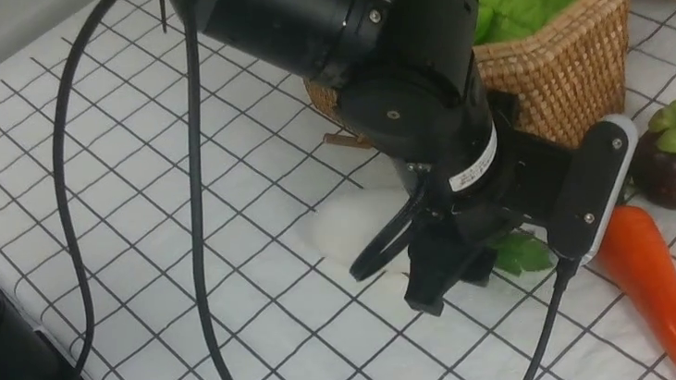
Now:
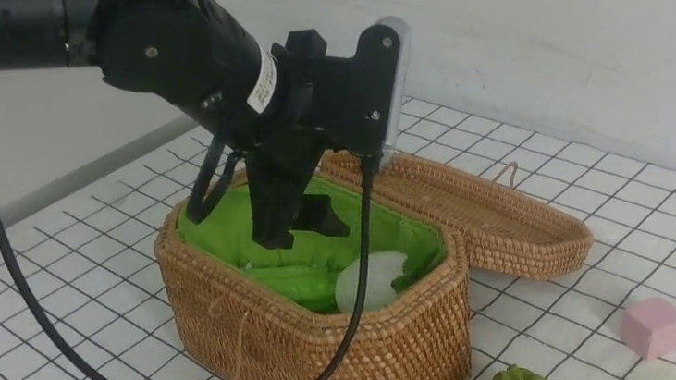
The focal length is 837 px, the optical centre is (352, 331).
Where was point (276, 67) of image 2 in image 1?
moved
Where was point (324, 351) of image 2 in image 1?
hidden
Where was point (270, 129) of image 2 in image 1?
moved
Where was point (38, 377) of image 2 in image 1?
[169, 135]
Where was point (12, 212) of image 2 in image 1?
out of view
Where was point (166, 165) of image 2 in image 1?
out of view
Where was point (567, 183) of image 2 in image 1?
out of view
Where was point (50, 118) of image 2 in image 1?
out of view
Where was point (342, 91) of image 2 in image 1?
moved
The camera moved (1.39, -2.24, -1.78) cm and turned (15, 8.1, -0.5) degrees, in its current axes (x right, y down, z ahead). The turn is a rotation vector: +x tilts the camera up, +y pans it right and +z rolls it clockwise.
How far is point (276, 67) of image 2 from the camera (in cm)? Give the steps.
Match in image 1: it moved, so can't triangulate
Depth ≈ 49.3 cm
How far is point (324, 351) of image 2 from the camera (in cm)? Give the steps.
Match in image 1: hidden, so can't triangulate
Depth ≈ 59.8 cm
